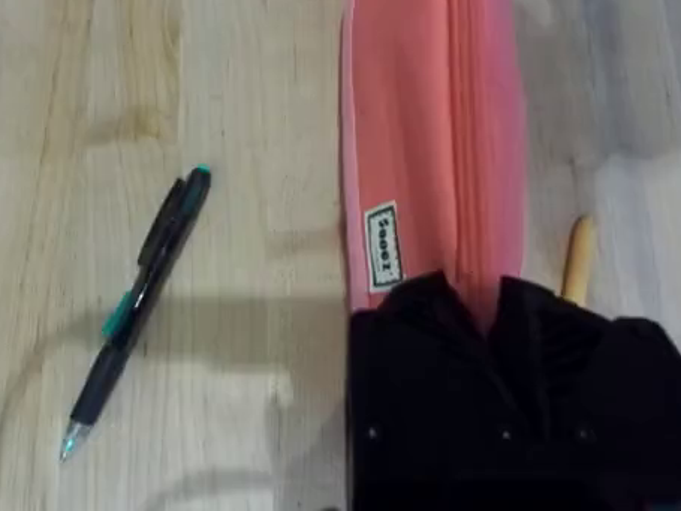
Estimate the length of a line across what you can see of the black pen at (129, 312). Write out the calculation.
True size ~ 14.7 cm
Edges: (59, 458), (201, 165)
Apparent size = sqrt((201 - 59)**2 + (458 - 165)**2) = 326 px
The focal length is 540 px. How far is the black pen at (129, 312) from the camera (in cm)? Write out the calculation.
Distance from the camera = focal length * true size / apparent size = 540 * 14.7 / 326 = 24.3 cm
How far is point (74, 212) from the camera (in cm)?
26.6
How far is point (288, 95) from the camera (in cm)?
29.0
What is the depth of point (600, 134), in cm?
30.4
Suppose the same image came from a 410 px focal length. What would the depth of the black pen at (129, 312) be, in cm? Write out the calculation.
Distance from the camera = focal length * true size / apparent size = 410 * 14.7 / 326 = 18.5 cm
